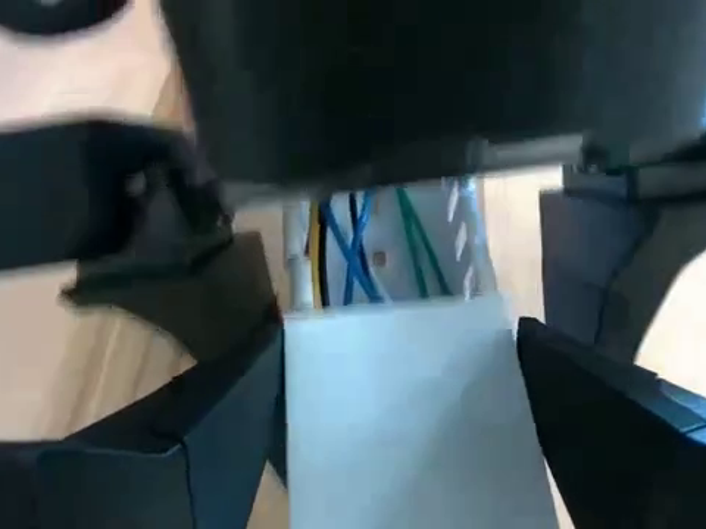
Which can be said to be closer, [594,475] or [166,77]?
[594,475]

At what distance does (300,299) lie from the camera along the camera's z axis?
0.357ft

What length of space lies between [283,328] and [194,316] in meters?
0.019

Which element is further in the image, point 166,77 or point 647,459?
point 166,77

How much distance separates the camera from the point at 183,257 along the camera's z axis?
0.270 ft

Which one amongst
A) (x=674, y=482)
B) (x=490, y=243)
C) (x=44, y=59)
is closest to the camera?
(x=674, y=482)

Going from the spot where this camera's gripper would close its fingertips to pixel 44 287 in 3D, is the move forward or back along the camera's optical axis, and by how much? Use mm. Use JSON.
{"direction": "forward", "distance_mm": 61}

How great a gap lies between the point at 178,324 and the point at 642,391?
0.079 metres

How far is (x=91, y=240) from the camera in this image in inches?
2.68

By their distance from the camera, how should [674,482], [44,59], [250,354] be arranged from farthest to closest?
[44,59] → [250,354] → [674,482]

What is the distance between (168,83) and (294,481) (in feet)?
0.623

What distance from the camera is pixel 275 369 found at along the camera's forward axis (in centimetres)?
9.5

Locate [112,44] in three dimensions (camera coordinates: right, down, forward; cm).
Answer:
(-11.5, -10.5, 22.9)

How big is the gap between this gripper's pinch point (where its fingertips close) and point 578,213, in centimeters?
5.3

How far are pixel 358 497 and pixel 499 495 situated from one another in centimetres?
2.7

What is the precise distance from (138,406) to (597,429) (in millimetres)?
69

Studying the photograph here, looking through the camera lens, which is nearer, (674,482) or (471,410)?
(674,482)

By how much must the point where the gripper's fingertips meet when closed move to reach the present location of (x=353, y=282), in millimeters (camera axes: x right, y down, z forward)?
(-14, -14, 22)

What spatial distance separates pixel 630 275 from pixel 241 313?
8.2cm

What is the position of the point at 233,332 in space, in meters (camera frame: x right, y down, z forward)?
(-0.023, 0.013, 0.094)

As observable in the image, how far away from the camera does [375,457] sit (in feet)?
0.307

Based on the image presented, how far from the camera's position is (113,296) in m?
0.086

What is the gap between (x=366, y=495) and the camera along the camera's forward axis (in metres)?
0.091

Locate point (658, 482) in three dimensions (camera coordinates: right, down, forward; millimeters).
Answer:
(41, 29, 62)

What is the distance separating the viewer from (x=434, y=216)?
135 mm

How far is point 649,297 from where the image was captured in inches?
3.88

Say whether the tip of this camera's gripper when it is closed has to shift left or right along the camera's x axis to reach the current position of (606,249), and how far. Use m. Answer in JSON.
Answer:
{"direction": "right", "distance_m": 0.044}
